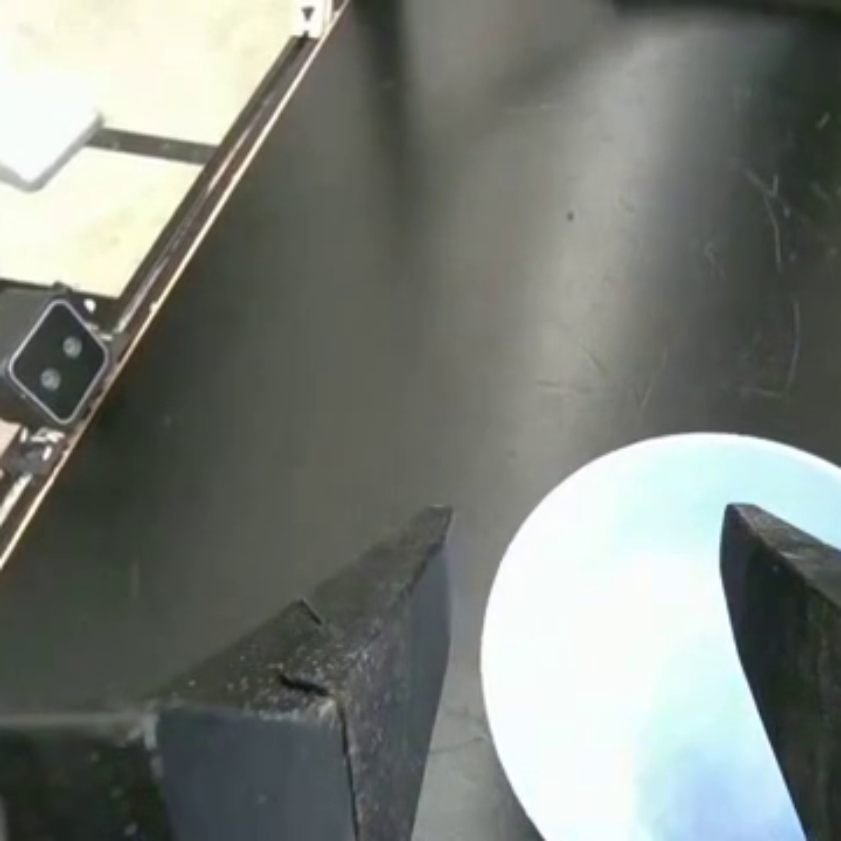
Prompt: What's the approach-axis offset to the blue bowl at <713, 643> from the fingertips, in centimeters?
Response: 15

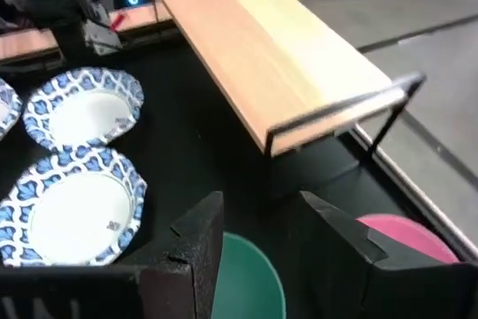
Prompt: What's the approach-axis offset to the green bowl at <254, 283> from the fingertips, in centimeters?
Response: 16

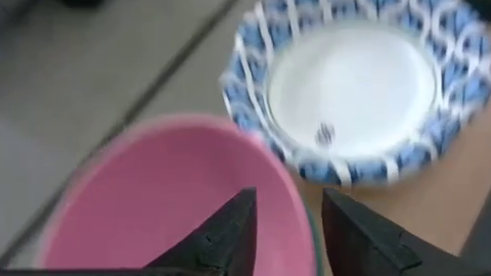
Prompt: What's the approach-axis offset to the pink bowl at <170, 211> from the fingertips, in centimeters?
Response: 8

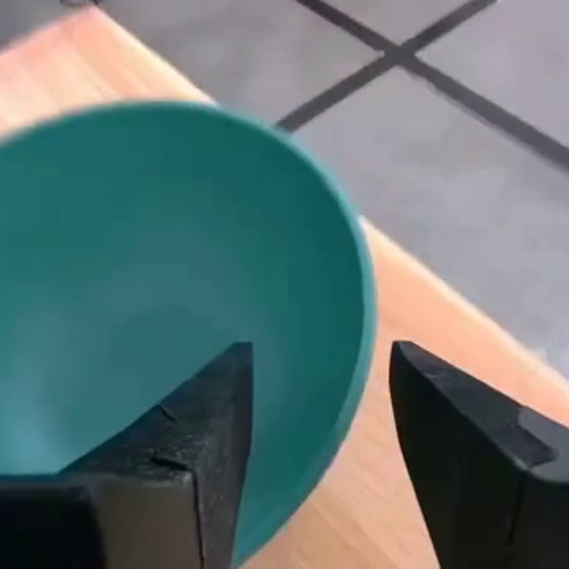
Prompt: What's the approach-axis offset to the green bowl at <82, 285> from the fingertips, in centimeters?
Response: 8

